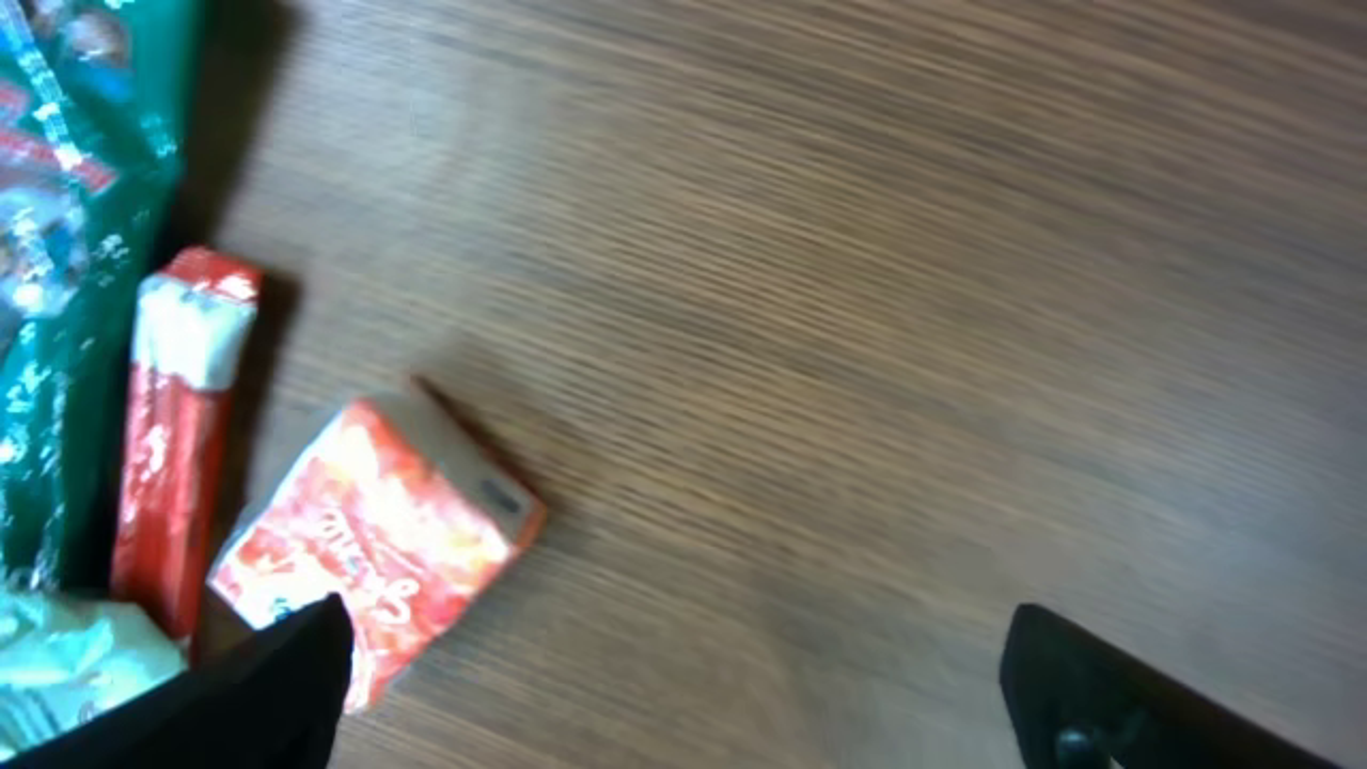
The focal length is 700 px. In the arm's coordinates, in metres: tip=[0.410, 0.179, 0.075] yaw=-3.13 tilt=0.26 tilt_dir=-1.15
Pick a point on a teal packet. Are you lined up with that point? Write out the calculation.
Teal packet: pixel (92, 118)
Going straight down, the gripper lands at: (713, 456)
Offset right in the picture: about -0.148 m
Offset up in the picture: about 0.083 m
Picture right, in the arm's axes = (cos(yaw), sin(yaw)) = (cos(-3.13), sin(-3.13)) = (-1.000, -0.012)
Picture up, in the arm's axes = (-sin(yaw), cos(yaw)) = (0.012, -1.000)
Move = offset right * picture right + offset up * picture up = -0.148 * (-1.000, -0.012) + 0.083 * (0.012, -1.000) = (0.149, -0.081) m
Goal = tip + move = (0.410, 0.179) + (0.149, -0.081) = (0.559, 0.098) m
Distance to move = sqrt(0.149^2 + (-0.081)^2) = 0.170 m
Lined up (within 0.02 m)? 0.170 >= 0.02, so no
